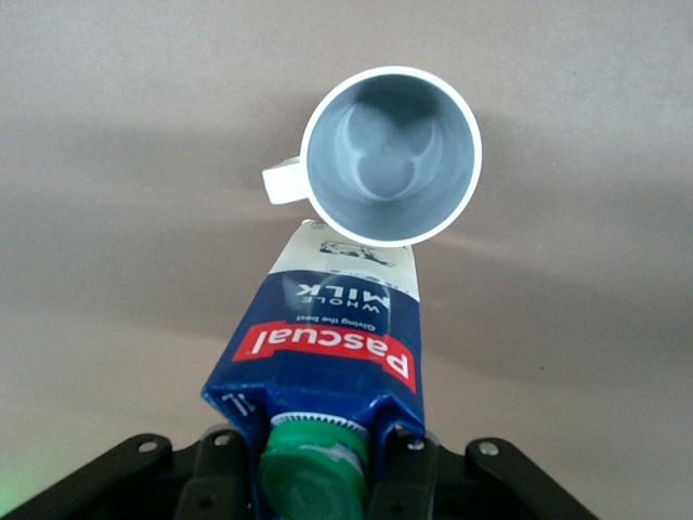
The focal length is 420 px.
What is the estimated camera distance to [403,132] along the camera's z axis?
27.8cm

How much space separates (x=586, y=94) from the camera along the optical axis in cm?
26.1

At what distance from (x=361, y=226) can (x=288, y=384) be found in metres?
0.120

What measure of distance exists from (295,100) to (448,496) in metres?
0.247

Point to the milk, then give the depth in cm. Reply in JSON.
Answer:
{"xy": [324, 352], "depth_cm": 12.6}

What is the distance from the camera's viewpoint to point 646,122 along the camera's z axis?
0.263 m

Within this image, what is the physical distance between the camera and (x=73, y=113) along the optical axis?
0.291m

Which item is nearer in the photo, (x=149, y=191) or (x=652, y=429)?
(x=149, y=191)

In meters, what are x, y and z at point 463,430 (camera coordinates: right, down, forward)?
(0.096, 0.140, 0.351)

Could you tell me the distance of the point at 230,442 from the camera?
116 millimetres

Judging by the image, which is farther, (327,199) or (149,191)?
(149,191)

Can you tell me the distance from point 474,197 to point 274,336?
0.657 feet

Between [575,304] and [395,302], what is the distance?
0.209 metres

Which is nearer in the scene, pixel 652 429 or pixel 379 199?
pixel 379 199

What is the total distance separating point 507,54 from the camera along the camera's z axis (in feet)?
0.844

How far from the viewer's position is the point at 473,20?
0.830ft

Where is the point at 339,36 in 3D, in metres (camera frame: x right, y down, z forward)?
(-0.007, -0.143, 0.262)

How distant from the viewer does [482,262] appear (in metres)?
0.302
